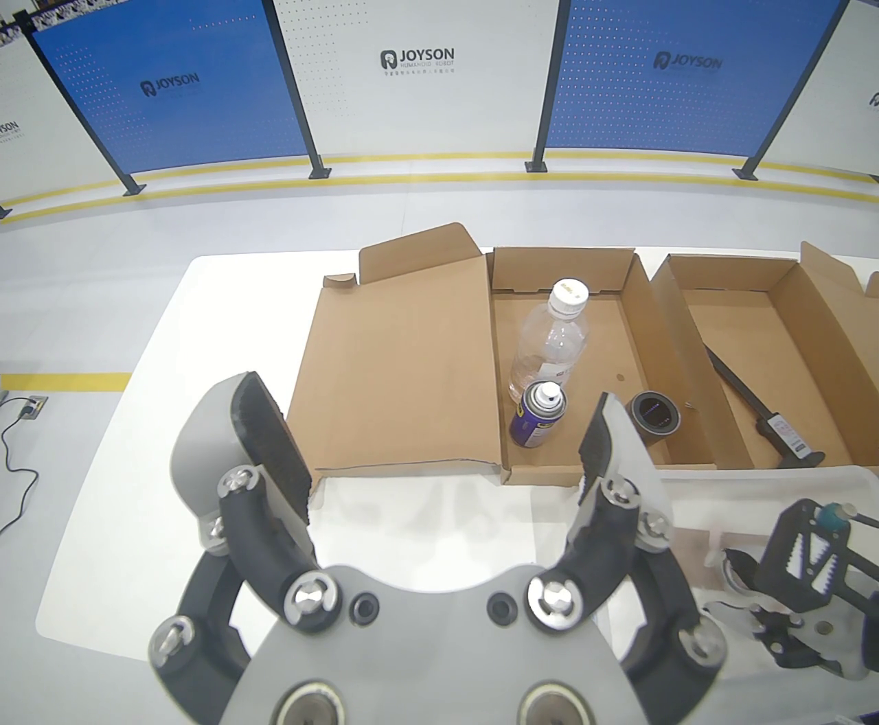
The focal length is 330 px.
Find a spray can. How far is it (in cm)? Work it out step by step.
Location: (541, 406)
Edges: (518, 403), (555, 423)
Apparent span = √((555 − 518)² + (423 − 403)²) = 42 px
Actual span ≈ 4.0 cm
Distance = focal length × actual span / apparent span = 330 × 4.0 / 42 = 31.4 cm
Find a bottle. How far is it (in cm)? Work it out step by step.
Location: (553, 336)
Edges: (520, 335), (582, 350)
Apparent span = √((582 − 520)² + (350 − 335)²) = 64 px
Actual span ≈ 6.0 cm
Distance = focal length × actual span / apparent span = 330 × 6.0 / 64 = 30.9 cm
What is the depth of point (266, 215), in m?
2.02
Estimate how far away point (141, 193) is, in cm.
227.9
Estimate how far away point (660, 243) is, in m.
1.75
